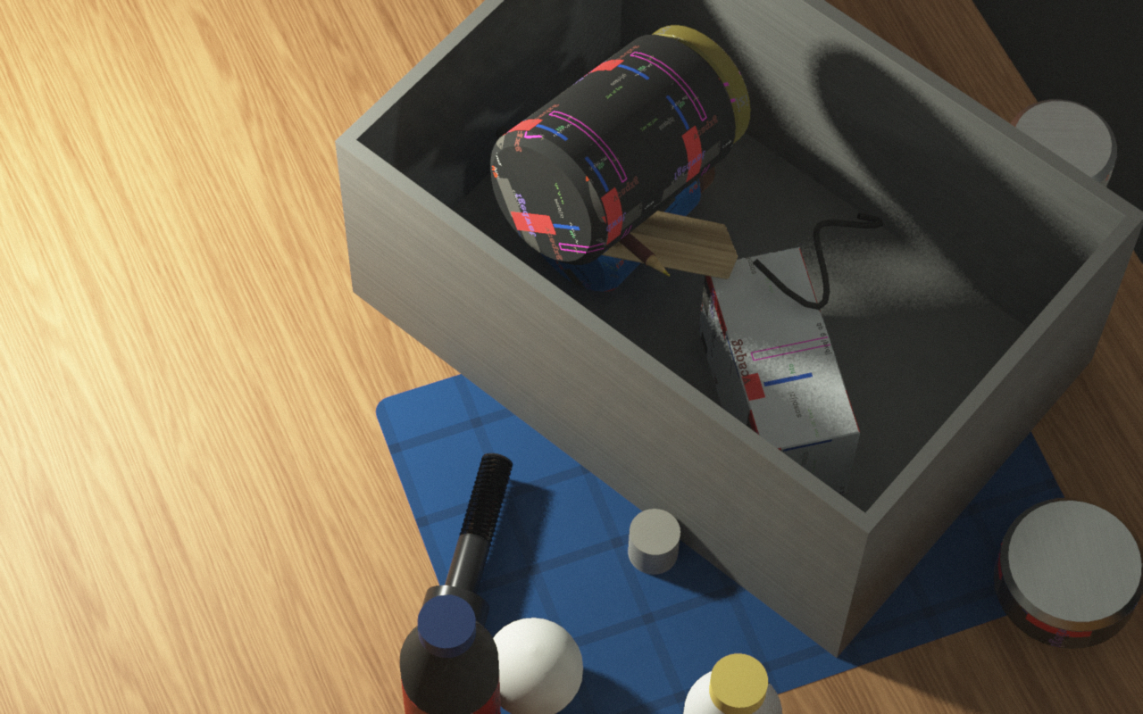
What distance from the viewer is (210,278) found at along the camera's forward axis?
1.675 meters

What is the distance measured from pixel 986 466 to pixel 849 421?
0.096 m

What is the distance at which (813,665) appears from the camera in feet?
5.096

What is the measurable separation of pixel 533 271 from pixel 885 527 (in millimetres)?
239

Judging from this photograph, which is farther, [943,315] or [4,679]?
[943,315]

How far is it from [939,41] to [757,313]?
302mm

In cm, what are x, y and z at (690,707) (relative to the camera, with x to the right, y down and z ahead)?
(6.3, 18.6, 142.1)

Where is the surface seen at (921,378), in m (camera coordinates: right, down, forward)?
(0.215, 0.013, 1.643)

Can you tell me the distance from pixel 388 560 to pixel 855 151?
0.383m

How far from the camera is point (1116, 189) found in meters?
2.387

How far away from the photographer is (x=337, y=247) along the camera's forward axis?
1687 millimetres

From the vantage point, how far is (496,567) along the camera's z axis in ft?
5.188

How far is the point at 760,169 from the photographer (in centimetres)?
171.6

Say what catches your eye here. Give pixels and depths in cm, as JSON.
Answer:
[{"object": "cap", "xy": [654, 541], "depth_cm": 156.0}]

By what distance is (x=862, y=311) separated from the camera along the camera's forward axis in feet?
5.464

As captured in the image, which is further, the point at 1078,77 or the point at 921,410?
the point at 1078,77

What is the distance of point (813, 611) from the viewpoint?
5.021 feet

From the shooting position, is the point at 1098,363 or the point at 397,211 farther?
the point at 1098,363
